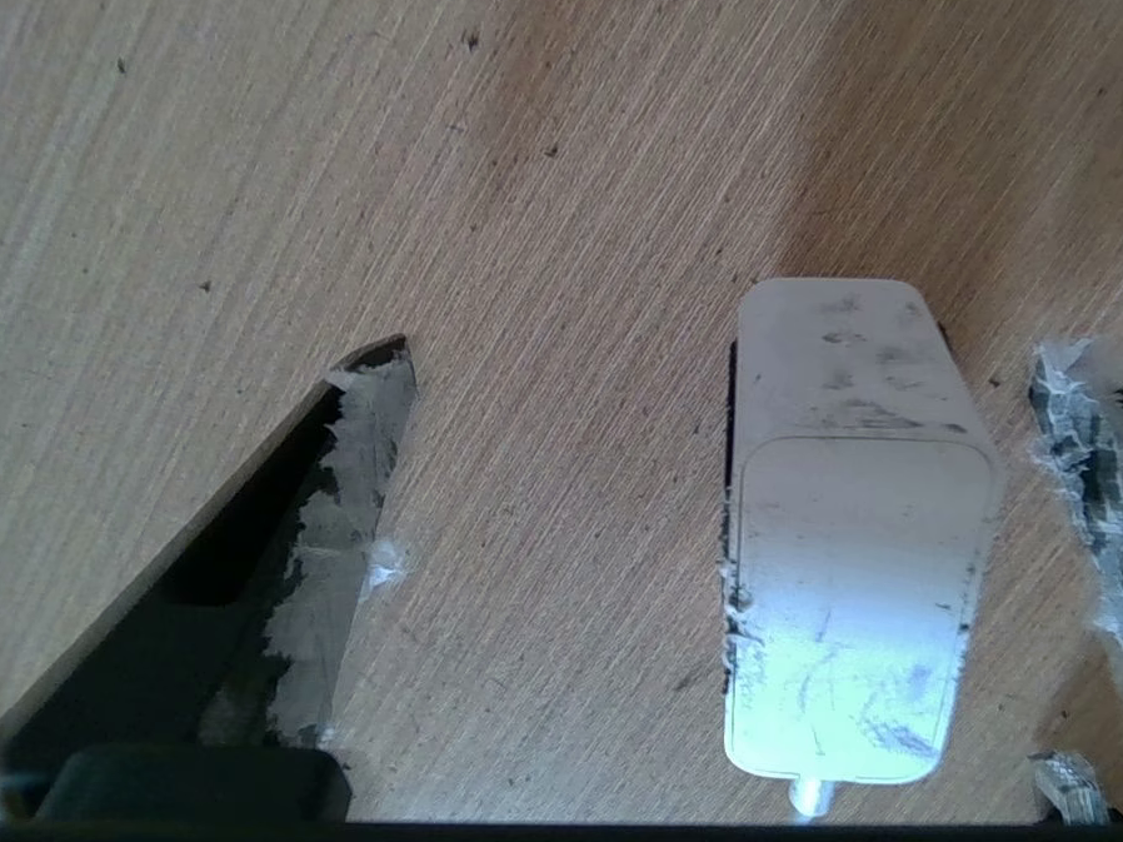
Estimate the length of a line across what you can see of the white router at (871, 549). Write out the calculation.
True size ≈ 2.7 cm
Edge pixels: (724, 542), (985, 556)
Size in the image = sqrt((985 - 724)^2 + (556 - 542)^2) = 261 px
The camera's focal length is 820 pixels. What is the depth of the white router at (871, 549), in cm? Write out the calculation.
Depth = focal length * true size / size in the image = 820 * 2.7 / 261 = 8.5 cm
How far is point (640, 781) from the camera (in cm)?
16.5
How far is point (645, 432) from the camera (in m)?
0.150
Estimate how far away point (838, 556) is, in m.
0.087
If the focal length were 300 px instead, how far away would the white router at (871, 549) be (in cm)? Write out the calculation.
Depth = focal length * true size / size in the image = 300 * 2.7 / 261 = 3.1 cm
